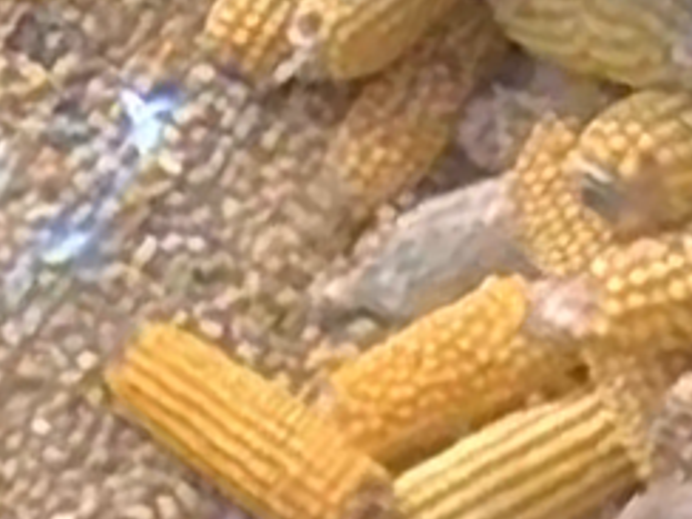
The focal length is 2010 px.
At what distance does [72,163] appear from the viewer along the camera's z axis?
86.6cm

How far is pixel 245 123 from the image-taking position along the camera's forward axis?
86.5cm

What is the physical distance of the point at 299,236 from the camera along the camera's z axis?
853 mm

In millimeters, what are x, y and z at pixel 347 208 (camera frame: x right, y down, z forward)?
(0, -21, 848)

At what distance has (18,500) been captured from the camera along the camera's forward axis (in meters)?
0.814

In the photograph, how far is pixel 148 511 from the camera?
815 millimetres

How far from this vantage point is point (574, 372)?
2.667 feet

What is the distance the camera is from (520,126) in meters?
0.789

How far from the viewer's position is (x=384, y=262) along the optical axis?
0.842 meters

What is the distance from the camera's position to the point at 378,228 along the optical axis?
2.774 ft
